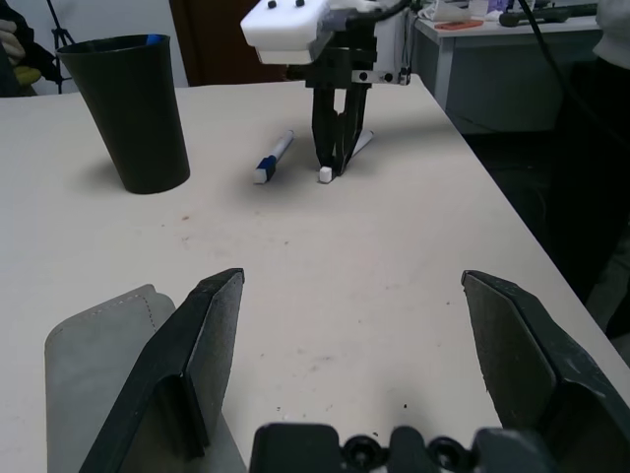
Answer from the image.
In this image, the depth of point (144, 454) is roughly 6 cm.
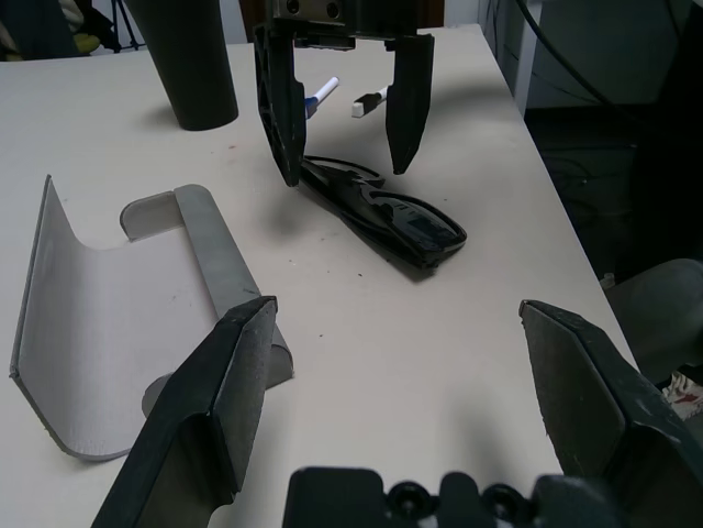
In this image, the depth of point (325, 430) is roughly 16 cm.
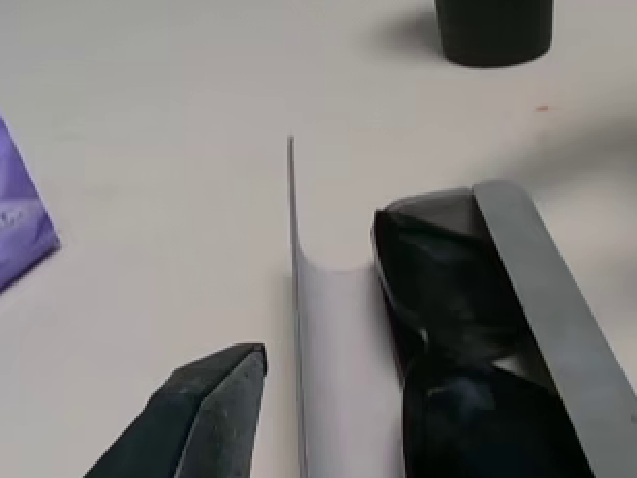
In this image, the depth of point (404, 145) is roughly 37 cm.
